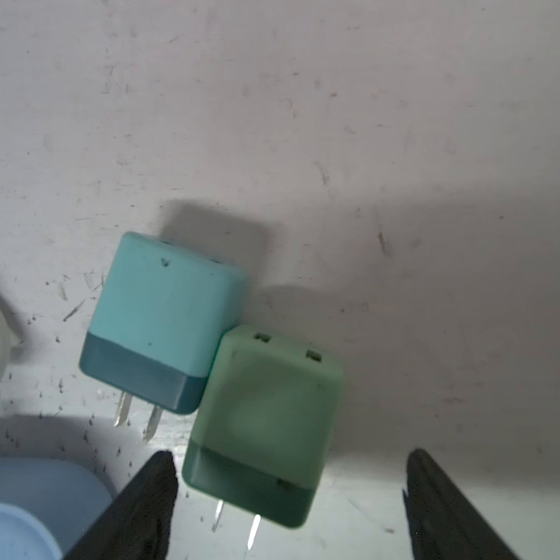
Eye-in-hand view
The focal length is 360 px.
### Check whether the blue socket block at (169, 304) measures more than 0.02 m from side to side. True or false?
True.

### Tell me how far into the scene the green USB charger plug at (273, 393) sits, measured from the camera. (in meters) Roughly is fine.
0.10 m.

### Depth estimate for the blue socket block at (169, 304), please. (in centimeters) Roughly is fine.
11 cm.

